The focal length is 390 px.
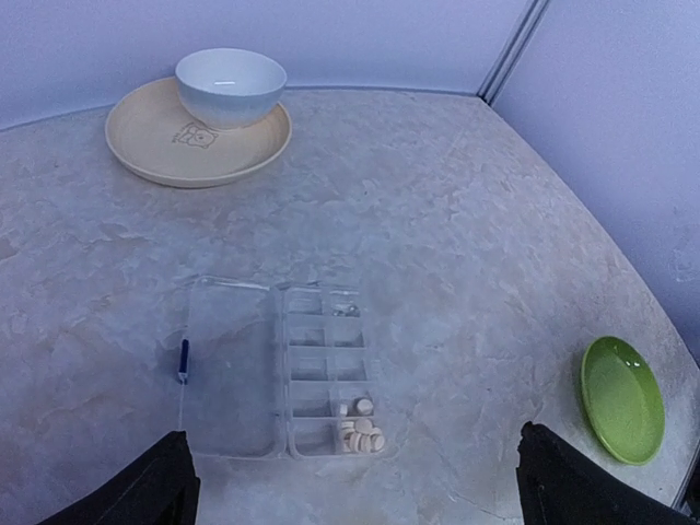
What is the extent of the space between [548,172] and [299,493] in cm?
61.4

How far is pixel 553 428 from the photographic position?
29.3cm

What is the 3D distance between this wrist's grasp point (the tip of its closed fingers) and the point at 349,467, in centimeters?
16.3

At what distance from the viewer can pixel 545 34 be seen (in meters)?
0.61

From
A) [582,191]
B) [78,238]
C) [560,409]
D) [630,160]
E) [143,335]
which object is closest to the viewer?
[143,335]

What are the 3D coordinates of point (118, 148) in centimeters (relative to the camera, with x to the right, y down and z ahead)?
(-22.6, -11.1, 31.7)

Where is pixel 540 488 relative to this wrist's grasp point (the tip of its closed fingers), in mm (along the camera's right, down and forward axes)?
(47, 7, -15)

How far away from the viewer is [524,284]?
1.294ft

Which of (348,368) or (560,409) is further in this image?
(560,409)

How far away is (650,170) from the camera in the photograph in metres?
0.52

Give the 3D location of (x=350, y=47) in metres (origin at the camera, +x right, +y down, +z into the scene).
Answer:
(-0.001, -0.323, 0.520)

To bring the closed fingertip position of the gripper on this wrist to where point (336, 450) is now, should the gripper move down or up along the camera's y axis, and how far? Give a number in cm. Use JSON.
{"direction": "down", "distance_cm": 7.5}

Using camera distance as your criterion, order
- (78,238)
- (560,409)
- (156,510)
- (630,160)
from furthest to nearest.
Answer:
(630,160) > (560,409) > (78,238) > (156,510)

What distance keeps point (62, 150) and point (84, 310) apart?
0.670ft

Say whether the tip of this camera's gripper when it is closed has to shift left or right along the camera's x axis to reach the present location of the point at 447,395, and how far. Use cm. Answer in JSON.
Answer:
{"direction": "right", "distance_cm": 7.5}

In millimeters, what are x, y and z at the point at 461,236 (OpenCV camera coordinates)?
(120, -28, 410)

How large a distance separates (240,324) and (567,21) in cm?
76.5

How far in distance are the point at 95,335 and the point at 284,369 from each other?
0.463ft

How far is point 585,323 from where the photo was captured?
0.39 meters

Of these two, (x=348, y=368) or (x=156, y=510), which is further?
(x=348, y=368)

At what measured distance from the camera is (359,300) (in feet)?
1.05

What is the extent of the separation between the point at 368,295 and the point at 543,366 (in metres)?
0.19

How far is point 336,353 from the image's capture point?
0.28 meters

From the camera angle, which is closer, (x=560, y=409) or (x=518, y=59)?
(x=560, y=409)

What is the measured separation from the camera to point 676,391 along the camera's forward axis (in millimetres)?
374

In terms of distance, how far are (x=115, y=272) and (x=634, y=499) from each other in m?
0.32

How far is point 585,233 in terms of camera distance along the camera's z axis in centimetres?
51.4
